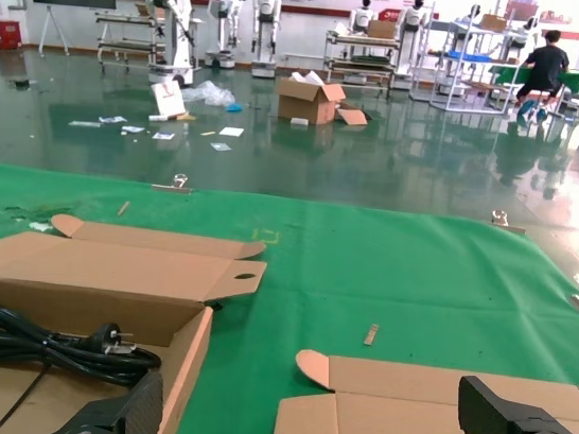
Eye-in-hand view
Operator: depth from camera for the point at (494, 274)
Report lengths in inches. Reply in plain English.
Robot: From the viewpoint of this photo, the point at (494, 274) is 22.6 inches away.
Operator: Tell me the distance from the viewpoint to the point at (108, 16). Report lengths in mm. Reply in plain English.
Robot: In this image, the depth of the point at (108, 16) is roughly 5463 millimeters.
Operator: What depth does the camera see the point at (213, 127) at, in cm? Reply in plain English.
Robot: The range from the camera to the point at (213, 127) is 384.5 centimeters.
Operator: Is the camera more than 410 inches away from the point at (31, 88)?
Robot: No.
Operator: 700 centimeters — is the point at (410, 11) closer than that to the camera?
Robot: Yes.
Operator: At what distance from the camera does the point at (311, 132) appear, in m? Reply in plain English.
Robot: The point at (311, 132) is at a depth of 3.958 meters.
